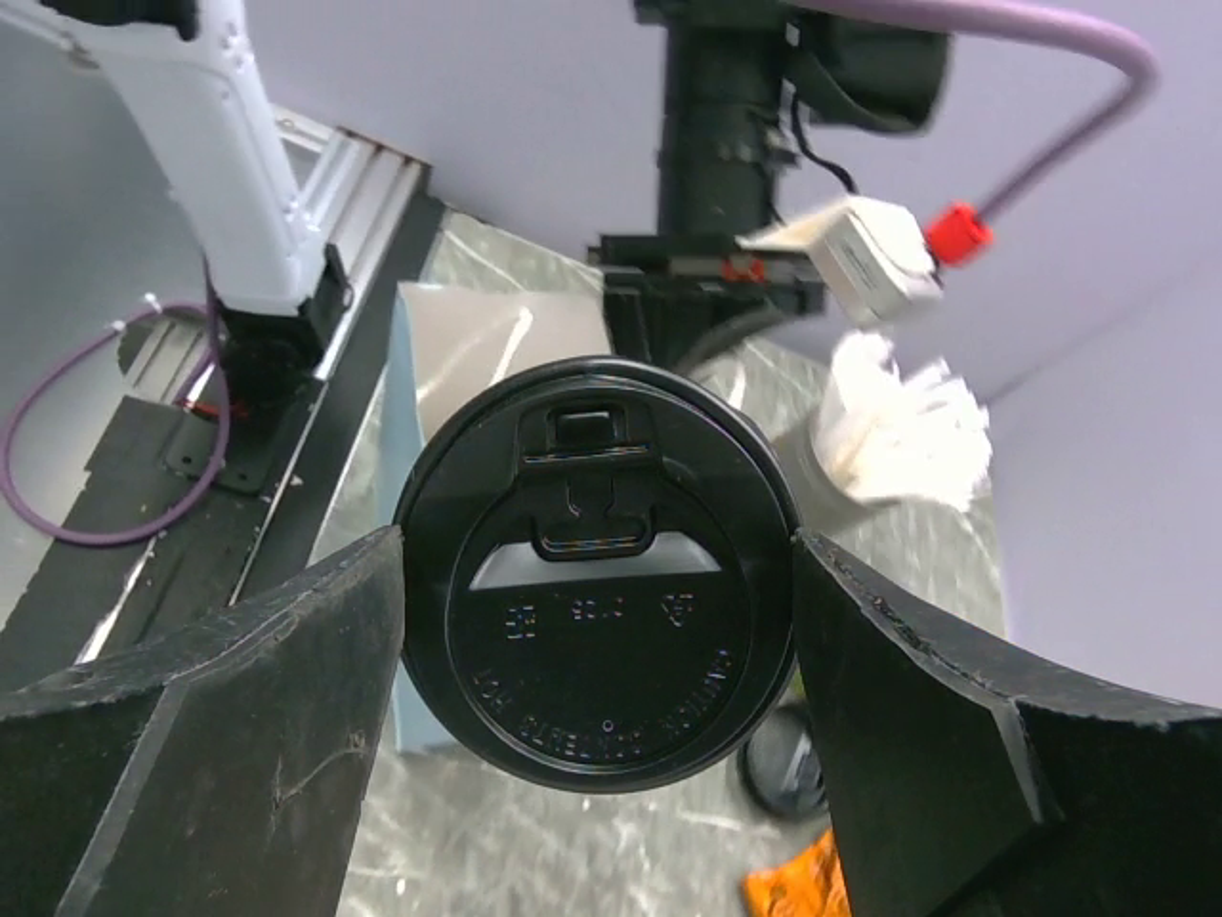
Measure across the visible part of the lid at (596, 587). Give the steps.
Physical size: about 8.7 cm
Endpoints: (596, 358), (596, 791)
Size in the image = 791 - 358 = 433 px
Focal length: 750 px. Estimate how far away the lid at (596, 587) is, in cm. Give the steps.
Depth = focal length * physical size / size in the image = 750 * 8.7 / 433 = 15.1 cm
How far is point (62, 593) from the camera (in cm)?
49.4
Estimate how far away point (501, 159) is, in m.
0.75
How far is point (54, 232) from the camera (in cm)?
59.5
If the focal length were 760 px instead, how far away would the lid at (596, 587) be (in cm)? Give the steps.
Depth = focal length * physical size / size in the image = 760 * 8.7 / 433 = 15.3 cm
